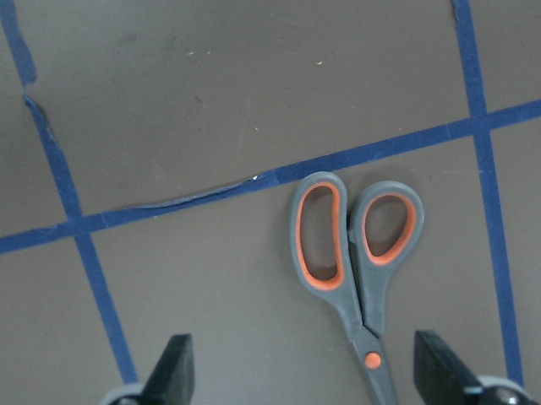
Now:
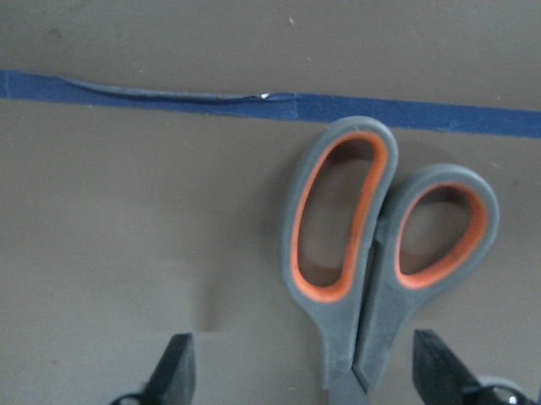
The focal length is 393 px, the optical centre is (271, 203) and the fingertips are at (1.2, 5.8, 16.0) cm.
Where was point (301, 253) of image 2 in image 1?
[308, 263]
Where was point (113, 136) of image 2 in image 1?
[173, 229]
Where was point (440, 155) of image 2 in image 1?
[374, 176]
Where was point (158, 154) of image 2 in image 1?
[203, 231]
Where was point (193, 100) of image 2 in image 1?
[214, 194]
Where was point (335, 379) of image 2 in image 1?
[355, 335]
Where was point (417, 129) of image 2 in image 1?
[355, 165]
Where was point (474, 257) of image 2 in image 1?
[415, 234]
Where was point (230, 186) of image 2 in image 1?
[251, 237]
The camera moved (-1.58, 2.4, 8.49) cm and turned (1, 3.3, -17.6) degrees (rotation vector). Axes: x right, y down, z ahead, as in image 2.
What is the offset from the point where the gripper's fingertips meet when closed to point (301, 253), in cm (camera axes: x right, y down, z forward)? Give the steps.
In image 1: (308, 263)
Lens distortion: small
With the camera's turn undone = (308, 263) rotated by (-1, -3.3, 17.6) degrees = (265, 275)
Disparity in x = 265 - 301 = -36 px
Pixels from centre = 265 - 271 = -6 px
Depth = (focal length * move right - pixels from centre * move ahead) / disparity = (393 * (-1.58) - (-6) * 8.49) / (-36) = (-620.94 - (-50.94)) / (-36) = -570 / (-36) = 15.8 cm
Right of the camera = (x - centre x) * depth / focal length = (301 - 271) * 15.8 / 393 = 1.2 cm
Down from the camera = (y - centre y) * depth / focal length = (253 - 203) * 15.8 / 393 = 2.0 cm
From the fingertips = (right, down, depth) - fingertips = (1.2, 2.0, 15.8) - (1.2, 5.8, 16.0) = (0.0, -3.8, -0.2) cm
Between the fingers? no
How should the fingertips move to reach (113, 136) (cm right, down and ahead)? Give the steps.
In image 1: (173, 229)
Lens distortion: small
With the camera's turn undone = (173, 229) rotated by (-1, -3.3, 17.6) degrees = (144, 201)
Disparity in y = 201 - 136 = 65 px
Pixels from centre = 201 - 203 = -2 px
Depth = (focal length * move down - pixels from centre * move ahead) / disparity = (393 * 2.4 - (-2) * 8.49) / 65 = (943.2 - (-16.98)) / 65 = 960.18 / 65 = 14.8 cm
Right of the camera = (x - centre x) * depth / focal length = (113 - 271) * 14.8 / 393 = -6.0 cm
Down from the camera = (y - centre y) * depth / focal length = (136 - 203) * 14.8 / 393 = -2.5 cm
From the fingertips = (right, down, depth) - fingertips = (-6.0, -2.5, 14.8) - (1.2, 5.8, 16.0) = (-7.2, -8.3, -1.2) cm
Between the fingers? no
